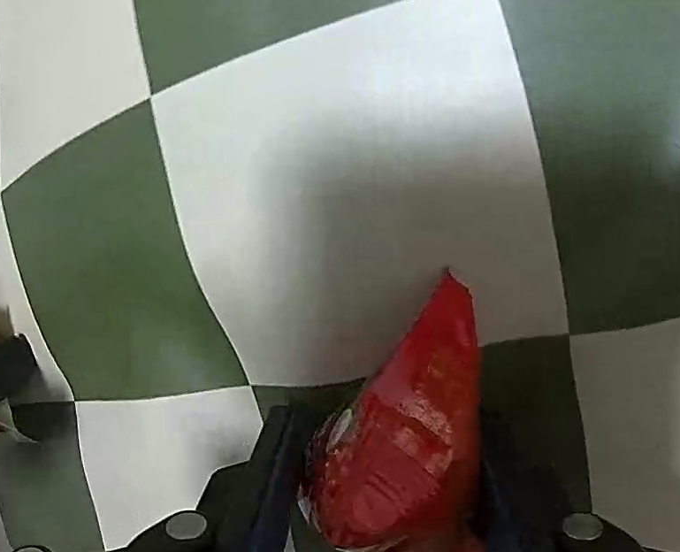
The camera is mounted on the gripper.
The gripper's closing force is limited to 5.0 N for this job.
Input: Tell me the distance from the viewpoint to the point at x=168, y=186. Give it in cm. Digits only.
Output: 12.8
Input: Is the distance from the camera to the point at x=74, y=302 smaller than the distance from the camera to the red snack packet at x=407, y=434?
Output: no
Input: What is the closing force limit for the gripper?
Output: 5.0 N
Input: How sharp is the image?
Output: Somewhat soft, with little fine detail.
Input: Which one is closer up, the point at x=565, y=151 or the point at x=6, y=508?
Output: point at x=565, y=151
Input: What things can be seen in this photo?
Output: A shiny red packet, black gripper fingers, a green and white checkered cloth, and part of a dark object at the left edge.
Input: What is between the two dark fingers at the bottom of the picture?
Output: It is a shiny red packet with a pointed corner.
